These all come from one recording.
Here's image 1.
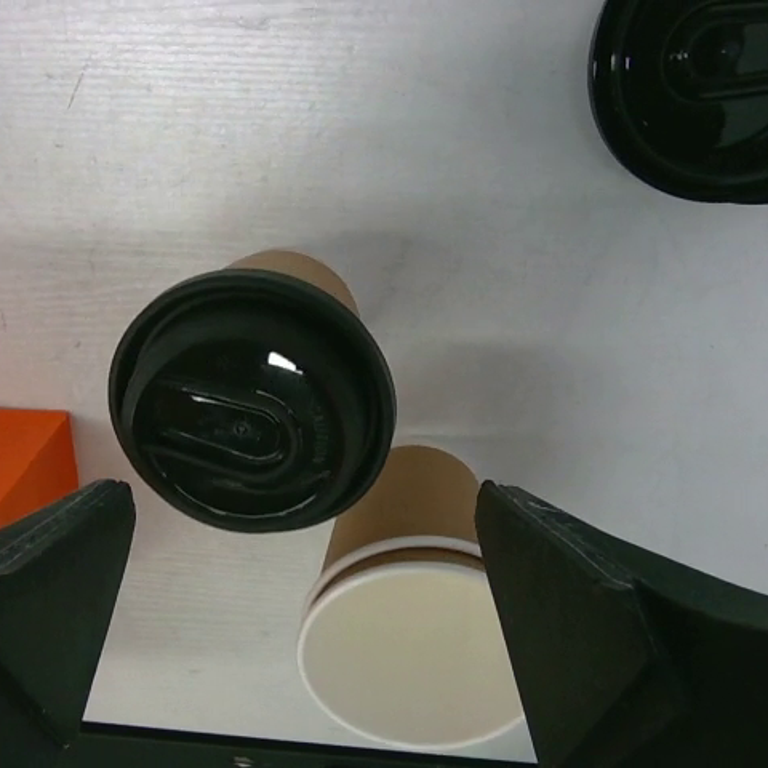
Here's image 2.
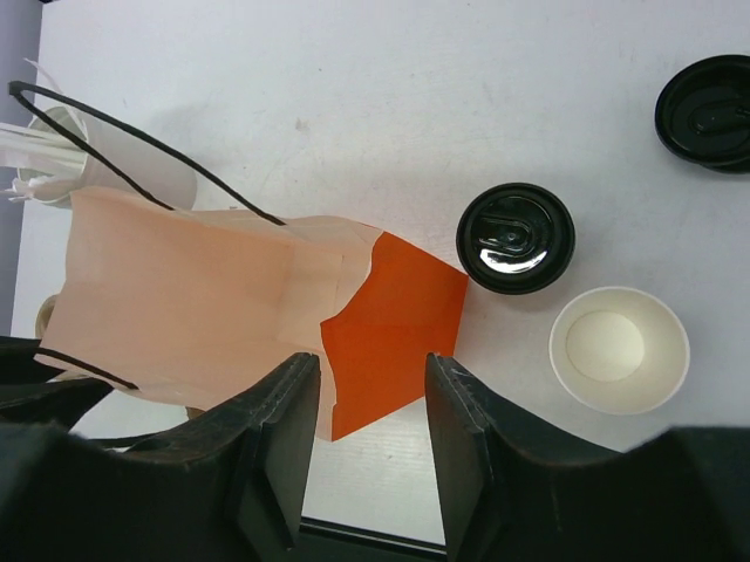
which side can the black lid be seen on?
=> Right.
